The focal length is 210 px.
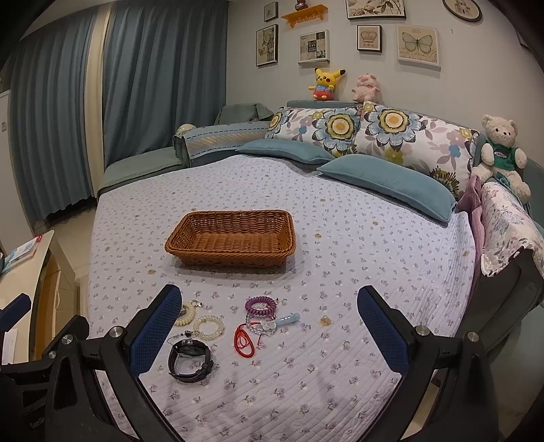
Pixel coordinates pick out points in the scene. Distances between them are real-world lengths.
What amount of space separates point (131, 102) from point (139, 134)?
41.9cm

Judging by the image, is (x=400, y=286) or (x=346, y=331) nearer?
(x=346, y=331)

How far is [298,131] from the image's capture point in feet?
4.01

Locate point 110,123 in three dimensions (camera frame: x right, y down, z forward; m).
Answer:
(-1.674, -1.074, 1.496)

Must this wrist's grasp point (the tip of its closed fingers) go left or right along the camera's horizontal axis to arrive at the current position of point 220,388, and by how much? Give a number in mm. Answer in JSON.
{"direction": "left", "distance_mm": 71}

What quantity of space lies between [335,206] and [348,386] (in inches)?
23.93

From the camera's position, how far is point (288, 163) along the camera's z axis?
1.08 meters

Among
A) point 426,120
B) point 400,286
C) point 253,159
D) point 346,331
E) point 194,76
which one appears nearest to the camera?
point 346,331

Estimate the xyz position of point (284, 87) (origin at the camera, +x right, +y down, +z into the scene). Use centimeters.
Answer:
(12.1, -126.3, 160.0)

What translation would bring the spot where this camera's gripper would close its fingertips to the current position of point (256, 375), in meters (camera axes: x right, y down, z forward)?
(-0.021, 0.174, 0.111)

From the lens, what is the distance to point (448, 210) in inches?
22.52

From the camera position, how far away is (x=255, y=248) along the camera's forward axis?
49.2cm

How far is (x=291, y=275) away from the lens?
437mm

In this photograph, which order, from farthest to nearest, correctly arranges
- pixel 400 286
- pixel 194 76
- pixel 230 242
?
pixel 194 76 → pixel 230 242 → pixel 400 286

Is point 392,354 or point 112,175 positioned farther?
point 112,175

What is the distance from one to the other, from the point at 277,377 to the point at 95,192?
8.176 ft

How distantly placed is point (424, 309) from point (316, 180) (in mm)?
735

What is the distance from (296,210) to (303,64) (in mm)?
1452

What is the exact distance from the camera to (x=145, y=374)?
21.6 cm

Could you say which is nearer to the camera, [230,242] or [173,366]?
[173,366]

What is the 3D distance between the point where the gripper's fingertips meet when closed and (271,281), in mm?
306

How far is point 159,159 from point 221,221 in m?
1.39

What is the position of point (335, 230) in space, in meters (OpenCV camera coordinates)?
(0.188, 0.013, 0.591)

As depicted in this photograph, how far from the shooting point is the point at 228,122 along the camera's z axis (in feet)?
7.01

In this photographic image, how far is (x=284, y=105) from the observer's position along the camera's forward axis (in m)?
1.68

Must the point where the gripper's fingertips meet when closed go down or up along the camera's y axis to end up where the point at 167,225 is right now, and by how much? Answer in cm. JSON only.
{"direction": "up", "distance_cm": 4.0}

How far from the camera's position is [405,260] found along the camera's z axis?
0.46 meters
